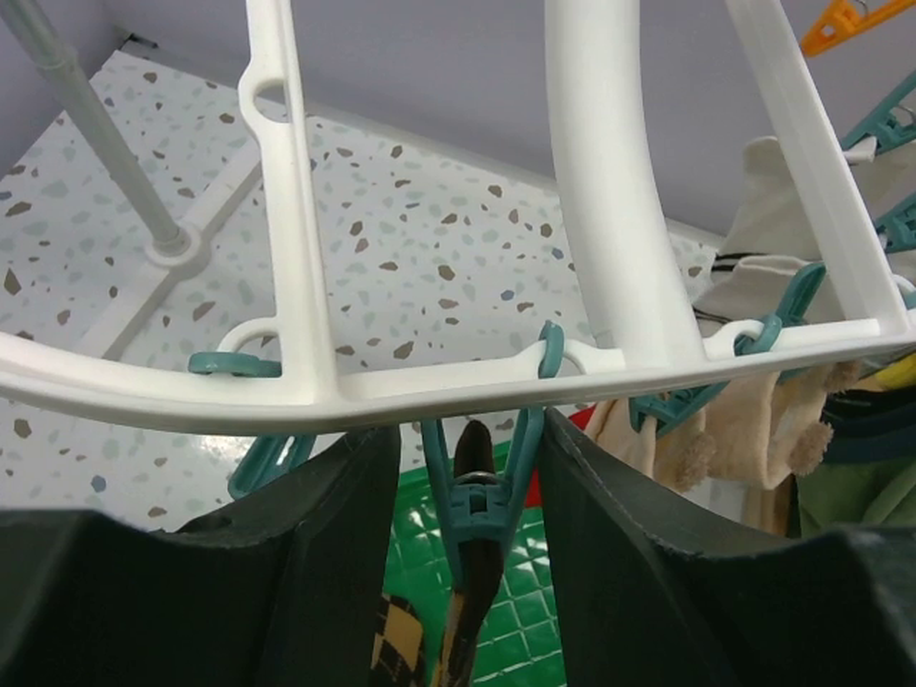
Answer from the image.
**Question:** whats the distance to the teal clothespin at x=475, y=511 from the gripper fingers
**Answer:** about 0.9 in

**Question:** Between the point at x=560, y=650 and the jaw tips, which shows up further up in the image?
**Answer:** the jaw tips

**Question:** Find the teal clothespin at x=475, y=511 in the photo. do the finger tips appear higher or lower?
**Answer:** higher

